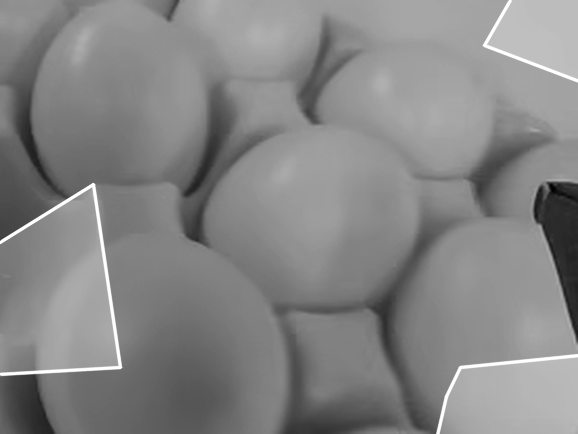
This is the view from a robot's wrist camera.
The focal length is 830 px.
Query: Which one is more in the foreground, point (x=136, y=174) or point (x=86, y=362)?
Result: Point (x=86, y=362).
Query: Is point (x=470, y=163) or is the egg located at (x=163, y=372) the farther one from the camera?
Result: Point (x=470, y=163).
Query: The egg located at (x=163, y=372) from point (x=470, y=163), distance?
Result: 100 mm.
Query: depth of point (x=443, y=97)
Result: 194 mm.
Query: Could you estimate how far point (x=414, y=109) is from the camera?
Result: 190 mm.
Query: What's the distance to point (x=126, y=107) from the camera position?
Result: 176 mm.
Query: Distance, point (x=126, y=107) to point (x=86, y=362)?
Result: 66 mm.
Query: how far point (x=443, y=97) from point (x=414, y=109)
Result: 9 mm.
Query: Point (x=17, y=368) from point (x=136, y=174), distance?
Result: 52 mm.
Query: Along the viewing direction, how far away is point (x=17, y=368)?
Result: 137 mm.
